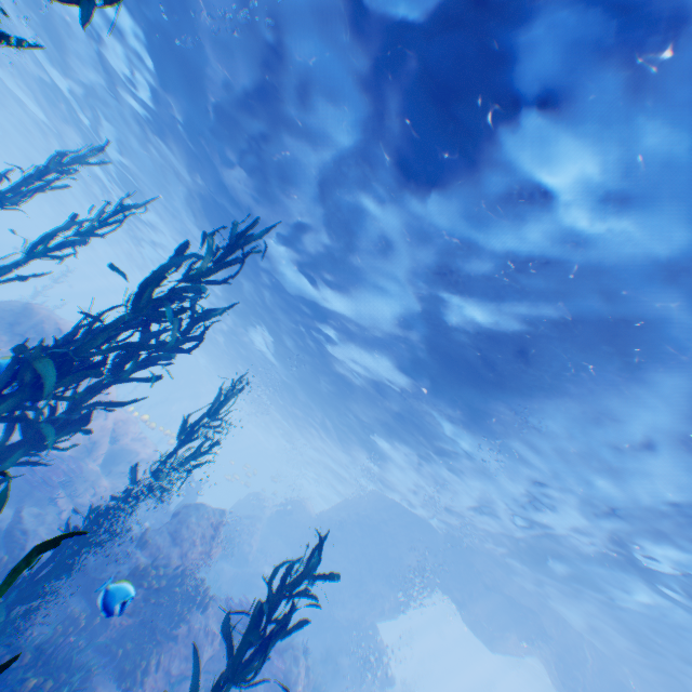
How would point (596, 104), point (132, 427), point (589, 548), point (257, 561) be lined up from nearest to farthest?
point (596, 104)
point (589, 548)
point (132, 427)
point (257, 561)

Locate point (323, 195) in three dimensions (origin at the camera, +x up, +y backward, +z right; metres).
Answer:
(4.38, -10.05, -0.64)

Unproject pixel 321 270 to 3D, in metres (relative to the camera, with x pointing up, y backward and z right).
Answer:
(2.77, -12.77, -0.90)

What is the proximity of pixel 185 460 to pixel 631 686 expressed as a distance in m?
26.5

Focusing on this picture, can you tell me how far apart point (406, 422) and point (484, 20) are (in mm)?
14289

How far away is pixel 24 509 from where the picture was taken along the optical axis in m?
9.72

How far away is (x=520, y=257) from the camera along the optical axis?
736 cm

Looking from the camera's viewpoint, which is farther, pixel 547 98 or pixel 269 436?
pixel 269 436

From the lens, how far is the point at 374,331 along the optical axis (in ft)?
43.0

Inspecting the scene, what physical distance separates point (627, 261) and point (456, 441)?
10.1 metres

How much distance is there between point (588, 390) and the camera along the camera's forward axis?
333 inches

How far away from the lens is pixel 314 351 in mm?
18438

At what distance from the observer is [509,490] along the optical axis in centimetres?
1432

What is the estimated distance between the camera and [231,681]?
4.19 metres

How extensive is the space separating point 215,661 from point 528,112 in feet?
54.1

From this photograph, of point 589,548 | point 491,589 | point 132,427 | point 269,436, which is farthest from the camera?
point 269,436

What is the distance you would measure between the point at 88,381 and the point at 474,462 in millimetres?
17515

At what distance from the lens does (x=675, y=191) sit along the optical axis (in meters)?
5.11

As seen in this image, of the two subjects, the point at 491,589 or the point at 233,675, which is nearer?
the point at 233,675

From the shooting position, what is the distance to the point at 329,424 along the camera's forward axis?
25.9 m

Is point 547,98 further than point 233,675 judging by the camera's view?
Yes

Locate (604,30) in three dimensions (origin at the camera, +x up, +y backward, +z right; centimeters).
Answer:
(413, -454, 339)

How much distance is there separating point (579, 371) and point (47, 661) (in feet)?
43.4
